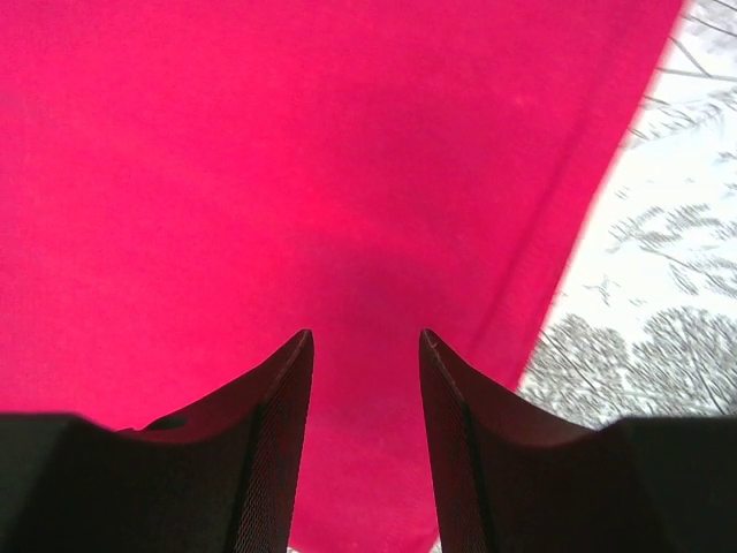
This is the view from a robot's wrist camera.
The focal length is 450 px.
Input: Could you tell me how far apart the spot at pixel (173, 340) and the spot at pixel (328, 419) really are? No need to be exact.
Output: 8 cm
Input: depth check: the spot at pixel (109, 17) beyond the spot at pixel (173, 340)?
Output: nope
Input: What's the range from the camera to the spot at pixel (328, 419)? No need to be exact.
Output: 21 cm
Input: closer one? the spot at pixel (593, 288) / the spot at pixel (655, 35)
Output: the spot at pixel (655, 35)
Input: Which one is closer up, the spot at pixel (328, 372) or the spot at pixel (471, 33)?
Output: the spot at pixel (471, 33)
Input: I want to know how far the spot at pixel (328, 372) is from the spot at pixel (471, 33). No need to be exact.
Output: 15 cm
